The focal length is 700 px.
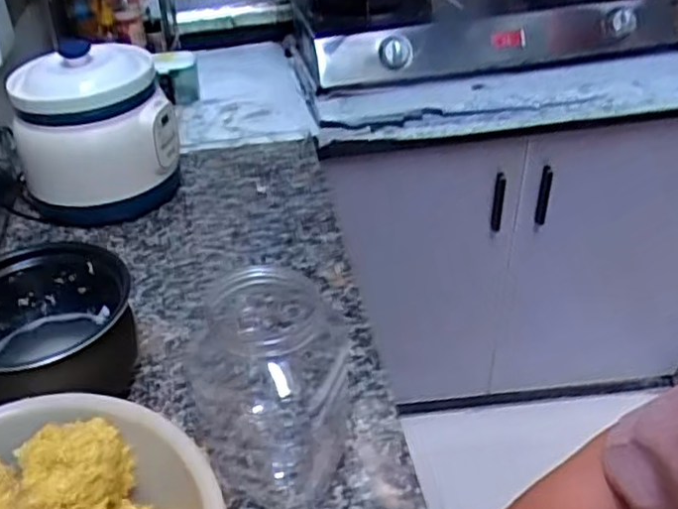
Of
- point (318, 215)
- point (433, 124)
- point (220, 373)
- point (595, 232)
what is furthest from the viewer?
point (595, 232)

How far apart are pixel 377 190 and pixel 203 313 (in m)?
0.485

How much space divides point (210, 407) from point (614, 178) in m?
0.930

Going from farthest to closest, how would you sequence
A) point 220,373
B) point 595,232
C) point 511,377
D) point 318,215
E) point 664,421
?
point 511,377 → point 595,232 → point 318,215 → point 220,373 → point 664,421

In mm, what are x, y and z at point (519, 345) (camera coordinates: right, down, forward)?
(366, 191, 1545)

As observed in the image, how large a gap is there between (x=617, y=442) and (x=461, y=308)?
3.652ft

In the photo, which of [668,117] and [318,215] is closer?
[318,215]

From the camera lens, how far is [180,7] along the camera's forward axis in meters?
1.575

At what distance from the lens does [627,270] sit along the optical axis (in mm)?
1494

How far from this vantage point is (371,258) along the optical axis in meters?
1.320

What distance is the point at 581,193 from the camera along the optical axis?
1.350 meters

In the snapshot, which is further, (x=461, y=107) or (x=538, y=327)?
(x=538, y=327)

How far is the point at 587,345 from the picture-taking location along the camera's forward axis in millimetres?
1590

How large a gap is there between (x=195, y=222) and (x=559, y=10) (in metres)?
0.831

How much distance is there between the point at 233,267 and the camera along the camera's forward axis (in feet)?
3.000

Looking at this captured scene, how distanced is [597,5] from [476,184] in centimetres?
38.4

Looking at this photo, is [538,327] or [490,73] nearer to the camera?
[490,73]

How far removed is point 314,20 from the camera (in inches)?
58.65

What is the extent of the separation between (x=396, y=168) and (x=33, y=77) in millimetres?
601

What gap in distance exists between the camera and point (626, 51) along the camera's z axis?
4.429ft

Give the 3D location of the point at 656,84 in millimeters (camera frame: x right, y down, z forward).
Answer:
(524, -285, 1301)

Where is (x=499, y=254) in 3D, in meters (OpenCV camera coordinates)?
(0.295, 0.001, 1.407)

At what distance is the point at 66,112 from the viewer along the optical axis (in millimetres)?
891
